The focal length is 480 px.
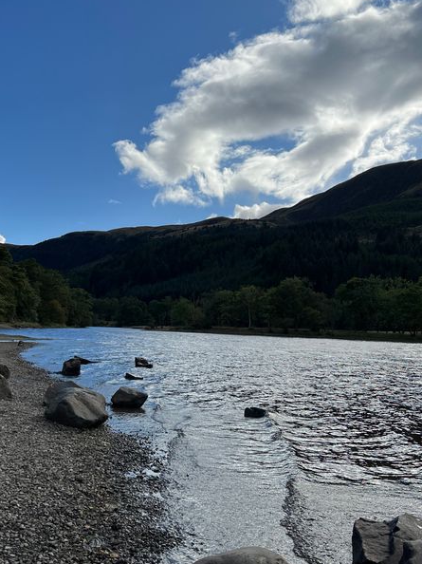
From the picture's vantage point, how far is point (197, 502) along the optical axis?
43.1ft

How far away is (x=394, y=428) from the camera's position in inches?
931

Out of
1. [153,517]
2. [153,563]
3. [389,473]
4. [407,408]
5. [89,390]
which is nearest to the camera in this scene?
[153,563]

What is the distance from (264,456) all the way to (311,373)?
31.4 metres

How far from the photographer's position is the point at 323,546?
10.7 meters

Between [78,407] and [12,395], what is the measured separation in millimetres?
7204

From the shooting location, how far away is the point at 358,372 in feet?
162

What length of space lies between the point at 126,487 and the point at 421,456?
11879mm

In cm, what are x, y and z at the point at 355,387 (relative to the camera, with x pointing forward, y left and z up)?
(3774, -1145, -850)

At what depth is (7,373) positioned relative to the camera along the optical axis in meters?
30.2

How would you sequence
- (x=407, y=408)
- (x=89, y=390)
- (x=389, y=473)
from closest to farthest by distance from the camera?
1. (x=389, y=473)
2. (x=89, y=390)
3. (x=407, y=408)

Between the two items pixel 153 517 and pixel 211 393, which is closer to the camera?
pixel 153 517

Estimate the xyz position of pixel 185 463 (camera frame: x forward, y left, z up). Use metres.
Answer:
(16.81, 0.90, -6.48)

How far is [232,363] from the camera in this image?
58.6 meters

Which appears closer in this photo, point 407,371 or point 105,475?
point 105,475

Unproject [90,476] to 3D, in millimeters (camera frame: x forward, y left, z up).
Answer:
(14148, 3588, -5819)

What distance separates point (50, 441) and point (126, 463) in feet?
10.9

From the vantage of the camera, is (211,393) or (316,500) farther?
(211,393)

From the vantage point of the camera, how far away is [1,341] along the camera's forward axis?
7576 cm

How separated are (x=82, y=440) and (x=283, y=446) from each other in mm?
8097

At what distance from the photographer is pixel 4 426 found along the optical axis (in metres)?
18.6

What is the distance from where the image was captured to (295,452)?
18.9 m

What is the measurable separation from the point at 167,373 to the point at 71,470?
31.0 metres
